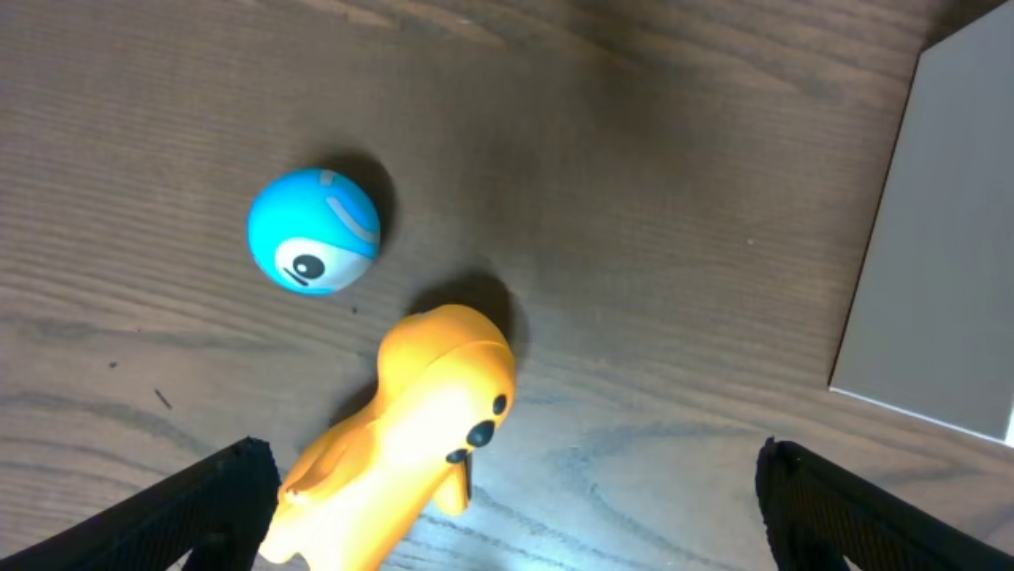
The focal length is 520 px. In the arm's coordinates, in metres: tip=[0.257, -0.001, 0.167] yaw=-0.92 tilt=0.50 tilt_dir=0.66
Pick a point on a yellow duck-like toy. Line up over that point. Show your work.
Yellow duck-like toy: pixel (385, 465)
Where the gripper would land: (510, 376)
Offset right in the image ≈ -0.051 m
Offset up in the image ≈ -0.035 m
Image right, in the arm's axes = (cos(yaw), sin(yaw)) = (cos(-0.92), sin(-0.92)) = (0.606, -0.796)
Image up, in the arm's axes = (-sin(yaw), cos(yaw)) = (0.796, 0.606)
Move = offset right × image right + offset up × image up = -0.051 × (0.606, -0.796) + (-0.035) × (0.796, 0.606) = (-0.059, 0.019) m
Goal = tip + move = (0.257, -0.001) + (-0.059, 0.019) = (0.198, 0.018) m
Length of the move = √((-0.059)² + 0.019²) = 0.062 m
Lined up to begin with (within 0.02 m)? 0.062 ≥ 0.02, so no
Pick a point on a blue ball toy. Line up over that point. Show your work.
Blue ball toy: pixel (314, 221)
Where the gripper would land: (510, 376)
Offset right in the image ≈ -0.084 m
Offset up in the image ≈ 0.065 m
Image right, in the arm's axes = (cos(yaw), sin(yaw)) = (cos(-0.92), sin(-0.92)) = (0.606, -0.796)
Image up, in the arm's axes = (-sin(yaw), cos(yaw)) = (0.796, 0.606)
Move = offset right × image right + offset up × image up = -0.084 × (0.606, -0.796) + 0.065 × (0.796, 0.606) = (0.001, 0.106) m
Goal = tip + move = (0.257, -0.001) + (0.001, 0.106) = (0.258, 0.105) m
Length of the move = √(0.001² + 0.106²) = 0.106 m
Lined up to begin with (within 0.02 m)? 0.106 ≥ 0.02, so no
